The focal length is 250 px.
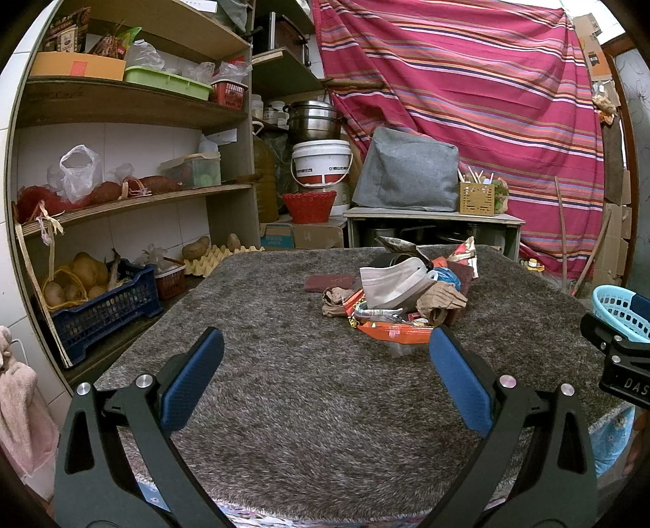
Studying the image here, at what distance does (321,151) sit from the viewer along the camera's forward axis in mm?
1101

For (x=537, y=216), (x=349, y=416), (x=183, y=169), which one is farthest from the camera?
(x=537, y=216)

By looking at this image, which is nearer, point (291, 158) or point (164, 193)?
point (164, 193)

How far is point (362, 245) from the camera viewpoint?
3.740 feet

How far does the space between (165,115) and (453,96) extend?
4.454 feet

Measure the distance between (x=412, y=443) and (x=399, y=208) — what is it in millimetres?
1030

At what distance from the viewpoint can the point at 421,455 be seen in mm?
133

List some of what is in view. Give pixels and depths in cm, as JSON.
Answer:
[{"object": "pale face mask", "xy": [391, 282], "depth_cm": 28.6}, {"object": "orange wrapper", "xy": [397, 330], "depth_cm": 23.1}, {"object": "grey shaggy worktop", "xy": [308, 406], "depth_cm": 19.7}, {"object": "striped cloth", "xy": [467, 82], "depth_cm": 94.2}, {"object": "crumpled brown paper", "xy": [441, 302], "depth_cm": 25.8}]

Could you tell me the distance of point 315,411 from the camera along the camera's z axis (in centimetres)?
19.2

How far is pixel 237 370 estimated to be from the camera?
0.799 feet

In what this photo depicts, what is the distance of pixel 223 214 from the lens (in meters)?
1.013

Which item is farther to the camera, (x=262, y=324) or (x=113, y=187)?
(x=113, y=187)

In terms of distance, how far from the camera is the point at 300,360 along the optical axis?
0.264 metres

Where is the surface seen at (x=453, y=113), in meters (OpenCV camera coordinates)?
(0.685, -0.777, 1.043)

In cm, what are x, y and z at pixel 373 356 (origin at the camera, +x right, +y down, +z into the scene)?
(5.4, 10.8, 26.1)

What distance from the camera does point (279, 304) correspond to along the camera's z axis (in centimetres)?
39.6

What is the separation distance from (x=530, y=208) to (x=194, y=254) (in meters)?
1.712

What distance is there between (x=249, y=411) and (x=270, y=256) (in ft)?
1.501
